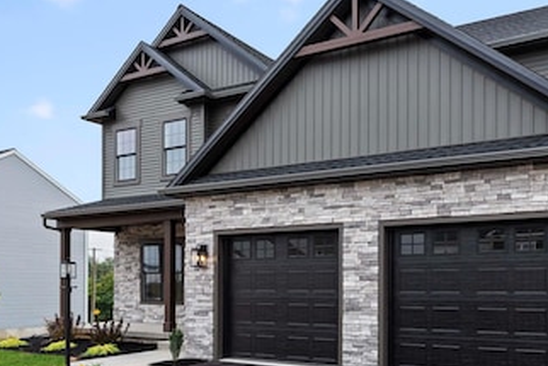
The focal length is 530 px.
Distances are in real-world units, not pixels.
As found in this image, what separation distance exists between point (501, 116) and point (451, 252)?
2.43 meters

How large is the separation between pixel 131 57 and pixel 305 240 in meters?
9.92

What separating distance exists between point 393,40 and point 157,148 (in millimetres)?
8891

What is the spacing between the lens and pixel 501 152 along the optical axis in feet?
25.6

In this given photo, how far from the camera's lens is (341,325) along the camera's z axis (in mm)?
9352

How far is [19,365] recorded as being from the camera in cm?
1202

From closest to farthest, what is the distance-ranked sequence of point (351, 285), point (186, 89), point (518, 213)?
1. point (518, 213)
2. point (351, 285)
3. point (186, 89)

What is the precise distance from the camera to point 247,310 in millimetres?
10951

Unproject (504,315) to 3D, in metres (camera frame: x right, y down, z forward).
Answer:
(3.64, 2.09, 7.72)

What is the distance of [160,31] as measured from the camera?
17515 mm

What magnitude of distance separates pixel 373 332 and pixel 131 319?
9699mm

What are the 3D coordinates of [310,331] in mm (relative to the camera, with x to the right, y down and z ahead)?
(713, 2860, 9938)

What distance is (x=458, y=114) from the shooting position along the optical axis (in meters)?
8.98

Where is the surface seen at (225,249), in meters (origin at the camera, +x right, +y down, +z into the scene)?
(-1.00, 1.45, 11.56)

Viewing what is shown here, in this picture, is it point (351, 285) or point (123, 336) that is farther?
point (123, 336)

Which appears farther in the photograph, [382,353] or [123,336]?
[123,336]

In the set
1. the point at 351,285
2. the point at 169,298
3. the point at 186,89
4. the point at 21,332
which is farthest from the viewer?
the point at 21,332

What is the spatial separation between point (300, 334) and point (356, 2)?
21.4ft

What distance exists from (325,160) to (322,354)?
149 inches

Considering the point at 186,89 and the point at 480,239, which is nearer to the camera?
the point at 480,239

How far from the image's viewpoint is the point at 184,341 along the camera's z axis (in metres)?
11.7

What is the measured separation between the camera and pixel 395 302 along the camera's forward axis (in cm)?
894

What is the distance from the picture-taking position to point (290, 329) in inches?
404
